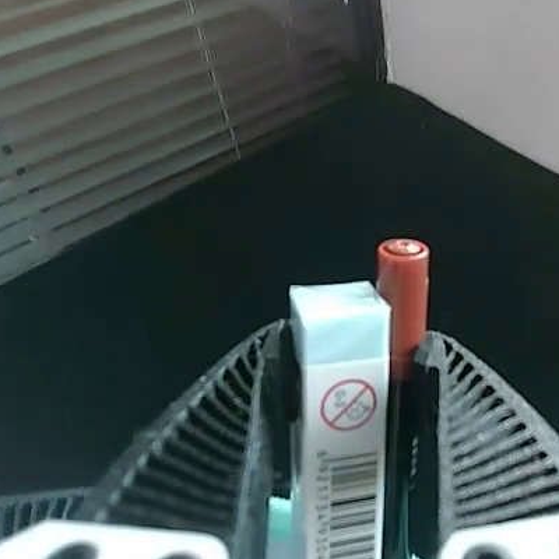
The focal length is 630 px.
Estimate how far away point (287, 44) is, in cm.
59.6
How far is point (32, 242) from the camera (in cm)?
55.8
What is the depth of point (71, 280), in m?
0.559
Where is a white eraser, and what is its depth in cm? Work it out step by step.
Location: (338, 320)
Endpoints: (294, 435), (385, 434)
Apparent size = √((385 - 294)² + (435 - 434)²) = 91 px
Actual size ≈ 1.7 cm
Distance from the camera = focal length × actual size / apparent size = 630 × 1.7 / 91 = 11.8 cm
